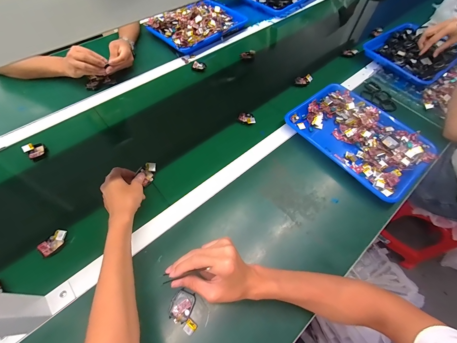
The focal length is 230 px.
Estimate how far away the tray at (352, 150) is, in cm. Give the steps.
Edges: (313, 95), (417, 179)
Real size ≈ 36.1 cm
Size in pixels = sqrt((417 - 313)^2 + (179 - 95)^2) = 134 px
Distance = focal length * real size / size in pixels = 230 * 36.1 / 134 = 62.0 cm
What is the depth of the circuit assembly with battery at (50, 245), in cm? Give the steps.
Edges: (40, 253), (67, 231)
Real size ≈ 6.9 cm
Size in pixels = sqrt((67 - 40)^2 + (253 - 231)^2) = 35 px
Distance = focal length * real size / size in pixels = 230 * 6.9 / 35 = 45.3 cm
